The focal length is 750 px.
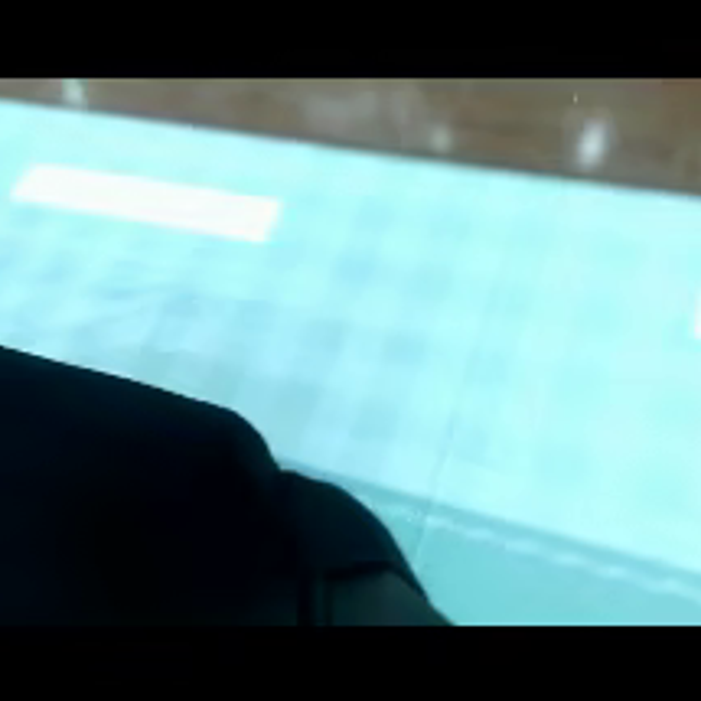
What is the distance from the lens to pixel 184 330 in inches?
28.73

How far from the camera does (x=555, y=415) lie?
63.4 centimetres

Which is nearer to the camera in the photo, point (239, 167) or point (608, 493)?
point (608, 493)

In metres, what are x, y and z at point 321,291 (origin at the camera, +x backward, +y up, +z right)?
(-0.727, 0.057, -0.029)

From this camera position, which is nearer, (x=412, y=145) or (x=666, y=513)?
(x=666, y=513)

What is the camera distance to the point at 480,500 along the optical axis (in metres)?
0.61

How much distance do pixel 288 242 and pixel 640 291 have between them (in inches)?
13.08

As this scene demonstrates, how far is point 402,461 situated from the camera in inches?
24.98

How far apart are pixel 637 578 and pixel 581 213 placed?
34.5 cm

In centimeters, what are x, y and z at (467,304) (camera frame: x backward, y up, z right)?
(-69.7, 4.2, 10.7)

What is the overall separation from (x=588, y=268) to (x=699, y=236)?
0.330ft

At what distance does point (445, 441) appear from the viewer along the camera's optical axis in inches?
25.10

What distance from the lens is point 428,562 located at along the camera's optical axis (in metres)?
0.59

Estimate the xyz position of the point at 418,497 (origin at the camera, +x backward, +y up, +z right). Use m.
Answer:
(-0.617, -0.121, 0.057)

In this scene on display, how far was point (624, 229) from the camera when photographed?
717 millimetres

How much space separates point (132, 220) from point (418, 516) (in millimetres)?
452

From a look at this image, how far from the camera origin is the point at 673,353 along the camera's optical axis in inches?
25.38

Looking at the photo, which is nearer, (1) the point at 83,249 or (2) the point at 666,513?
(2) the point at 666,513

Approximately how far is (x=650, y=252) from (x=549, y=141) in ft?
0.51

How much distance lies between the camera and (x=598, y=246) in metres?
0.71

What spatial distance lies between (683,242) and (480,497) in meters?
0.30
